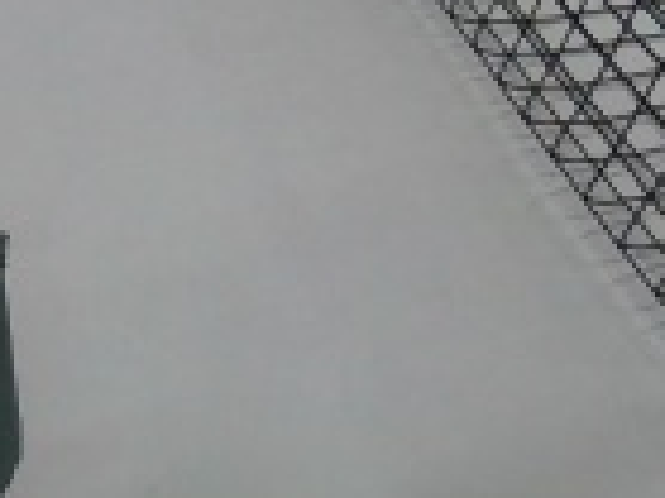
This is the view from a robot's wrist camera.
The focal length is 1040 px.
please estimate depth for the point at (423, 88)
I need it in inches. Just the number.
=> 9.7
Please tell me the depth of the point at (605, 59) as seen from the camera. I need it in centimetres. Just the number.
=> 25.1
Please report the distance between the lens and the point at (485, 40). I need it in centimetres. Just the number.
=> 26.4
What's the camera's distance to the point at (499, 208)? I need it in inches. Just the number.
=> 8.7
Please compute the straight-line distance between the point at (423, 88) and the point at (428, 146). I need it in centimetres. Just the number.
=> 2.0
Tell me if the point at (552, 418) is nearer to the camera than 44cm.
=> yes
